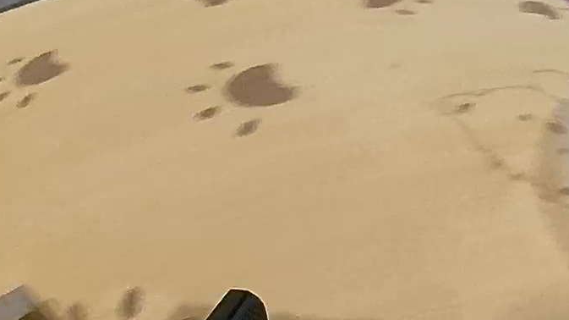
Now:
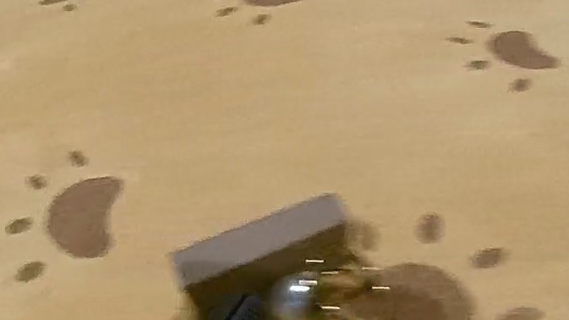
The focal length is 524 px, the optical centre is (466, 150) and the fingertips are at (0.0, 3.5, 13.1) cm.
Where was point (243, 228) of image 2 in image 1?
out of view
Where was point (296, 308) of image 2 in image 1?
out of view
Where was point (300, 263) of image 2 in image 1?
out of view
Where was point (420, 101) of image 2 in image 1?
[144, 165]
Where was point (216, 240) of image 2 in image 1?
out of view
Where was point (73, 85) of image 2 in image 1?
out of view
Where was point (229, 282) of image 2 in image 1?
out of view
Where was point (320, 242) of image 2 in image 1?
out of view
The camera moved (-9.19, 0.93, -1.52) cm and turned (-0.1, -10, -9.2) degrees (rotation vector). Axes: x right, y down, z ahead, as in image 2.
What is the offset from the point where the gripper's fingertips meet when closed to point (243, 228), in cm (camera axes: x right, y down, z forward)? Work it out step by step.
In image 1: out of view, so can't triangulate
Depth: about 15.4 cm
Right of the camera: about -7.1 cm
Down from the camera: about 2.5 cm
From the fingertips = (right, down, depth) - fingertips = (-7.1, 2.5, 15.4) - (0.0, 3.5, 13.1) = (-7.1, -1.0, 2.3) cm
Between the fingers? no
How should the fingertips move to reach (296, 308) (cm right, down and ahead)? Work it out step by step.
In image 1: out of view, so can't triangulate
Depth: about 14.7 cm
Right of the camera: about -5.1 cm
Down from the camera: about 4.8 cm
From the fingertips = (right, down, depth) - fingertips = (-5.1, 4.8, 14.7) - (0.0, 3.5, 13.1) = (-5.1, 1.3, 1.6) cm
Between the fingers? no
